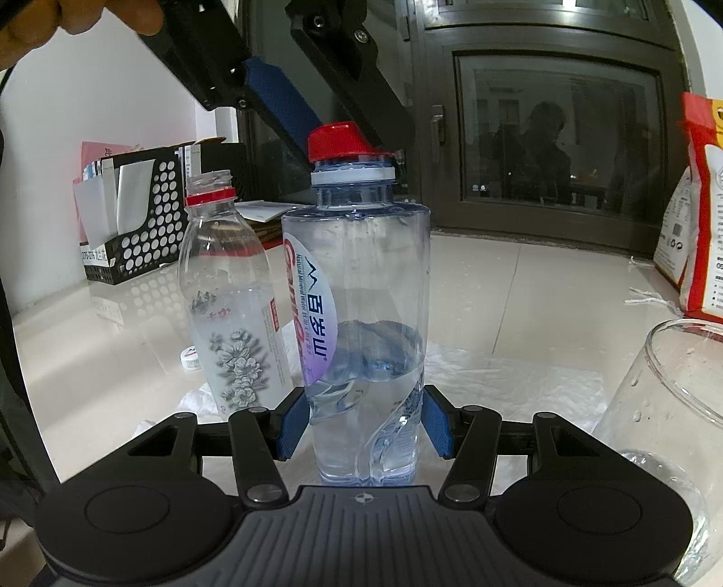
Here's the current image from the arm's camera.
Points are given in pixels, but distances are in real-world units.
The segment joining point column 211, row 58 and point column 494, row 378 has a length of 29 cm.
The segment joining point column 227, row 402 and point column 497, row 81 has a length of 84 cm.
The segment joining point column 97, row 435 and point column 497, row 348 has a length of 38 cm.
From the viewpoint of this photo, point column 497, row 348 is 31 cm away.
With point column 211, row 58 set to zero depth, point column 497, row 81 sits at 52 cm.
